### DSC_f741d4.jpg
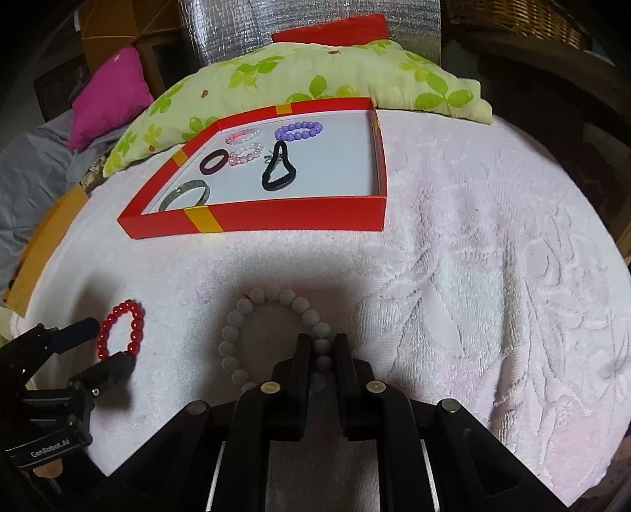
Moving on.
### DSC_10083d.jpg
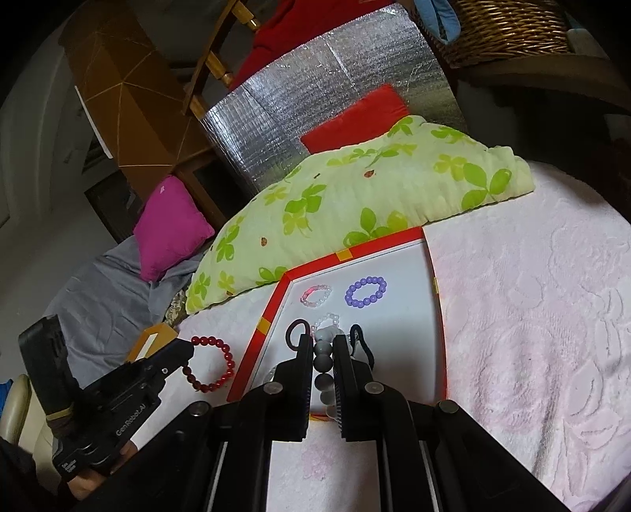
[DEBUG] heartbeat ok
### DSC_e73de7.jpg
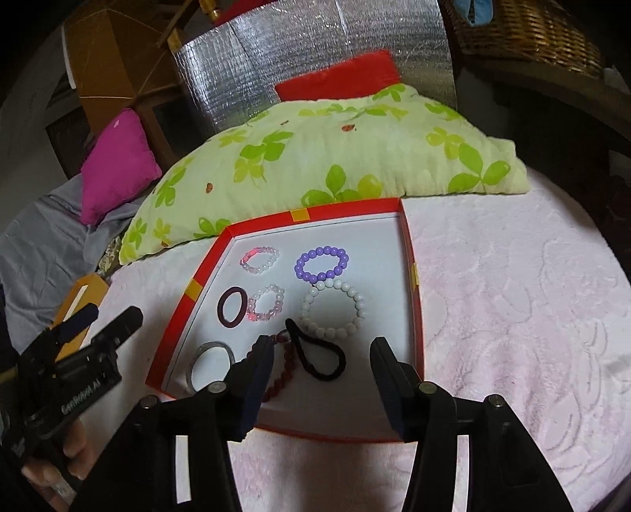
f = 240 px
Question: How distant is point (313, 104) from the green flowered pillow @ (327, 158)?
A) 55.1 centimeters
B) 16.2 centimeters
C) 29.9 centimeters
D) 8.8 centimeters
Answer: C

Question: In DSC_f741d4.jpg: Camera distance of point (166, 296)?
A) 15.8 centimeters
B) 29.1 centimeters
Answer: A

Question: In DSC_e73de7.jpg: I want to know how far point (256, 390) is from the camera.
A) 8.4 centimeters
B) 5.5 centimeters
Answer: A

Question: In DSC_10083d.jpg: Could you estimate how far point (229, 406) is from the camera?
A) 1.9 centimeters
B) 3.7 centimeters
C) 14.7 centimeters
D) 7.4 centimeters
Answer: D

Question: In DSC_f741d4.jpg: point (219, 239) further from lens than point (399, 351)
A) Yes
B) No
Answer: A

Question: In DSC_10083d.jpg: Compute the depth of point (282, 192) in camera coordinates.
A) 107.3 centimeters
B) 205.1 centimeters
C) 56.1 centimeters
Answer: C

